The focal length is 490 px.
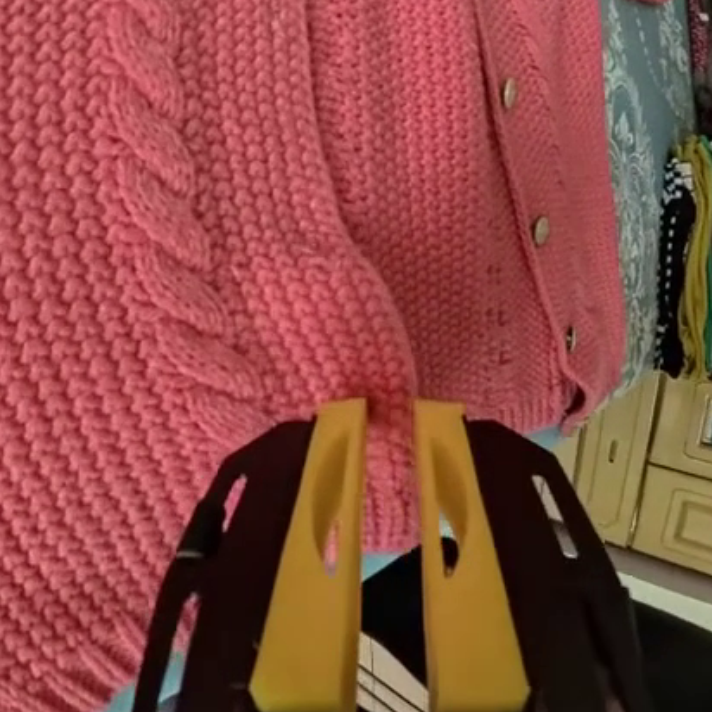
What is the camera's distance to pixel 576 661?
58 millimetres

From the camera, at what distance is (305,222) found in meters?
0.191

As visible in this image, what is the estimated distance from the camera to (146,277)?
154 mm

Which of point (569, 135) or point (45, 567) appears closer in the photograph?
point (45, 567)

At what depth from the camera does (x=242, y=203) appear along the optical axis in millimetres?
177

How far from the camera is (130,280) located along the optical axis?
15.1 centimetres

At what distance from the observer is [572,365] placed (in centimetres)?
37.7

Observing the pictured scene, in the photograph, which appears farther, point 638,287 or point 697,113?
point 697,113

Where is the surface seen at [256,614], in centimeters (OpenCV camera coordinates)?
(-1.6, 4.1, 6.9)

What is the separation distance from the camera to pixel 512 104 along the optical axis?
291mm

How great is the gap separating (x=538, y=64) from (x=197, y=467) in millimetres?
332

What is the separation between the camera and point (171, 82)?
0.498ft

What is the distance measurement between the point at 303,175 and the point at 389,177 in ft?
0.187

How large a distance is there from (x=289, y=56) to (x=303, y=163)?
0.155 ft

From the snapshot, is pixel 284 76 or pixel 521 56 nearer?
pixel 284 76

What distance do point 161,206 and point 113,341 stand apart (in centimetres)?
4.8

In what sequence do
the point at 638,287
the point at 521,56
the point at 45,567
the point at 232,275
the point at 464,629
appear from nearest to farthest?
the point at 464,629, the point at 45,567, the point at 232,275, the point at 521,56, the point at 638,287

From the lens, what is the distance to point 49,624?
12.6cm

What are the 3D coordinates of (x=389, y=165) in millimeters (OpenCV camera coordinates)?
(16, -94, 230)

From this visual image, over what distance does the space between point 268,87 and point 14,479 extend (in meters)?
0.166

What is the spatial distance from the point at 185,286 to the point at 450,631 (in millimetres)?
139

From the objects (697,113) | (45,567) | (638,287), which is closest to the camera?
(45,567)

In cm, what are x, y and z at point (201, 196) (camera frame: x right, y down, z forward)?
(-5.6, -5.8, 16.7)
